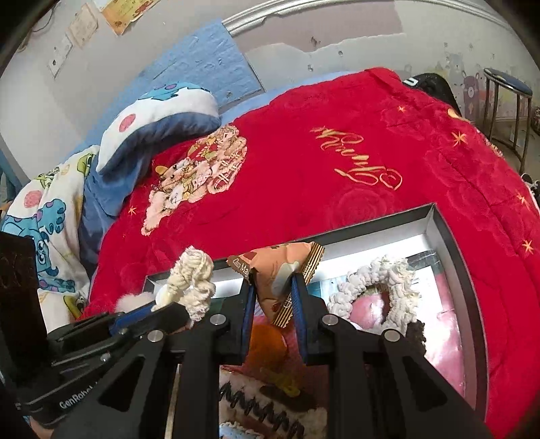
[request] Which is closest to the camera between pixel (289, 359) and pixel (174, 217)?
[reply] Pixel (289, 359)
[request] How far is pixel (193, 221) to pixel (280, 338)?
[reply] 9.2 inches
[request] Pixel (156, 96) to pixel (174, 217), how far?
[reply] 16.0 inches
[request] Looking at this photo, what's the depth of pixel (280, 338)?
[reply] 5.3 inches
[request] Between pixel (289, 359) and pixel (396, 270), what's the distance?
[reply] 3.9 inches
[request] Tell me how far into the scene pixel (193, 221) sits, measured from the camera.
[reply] 12.1 inches
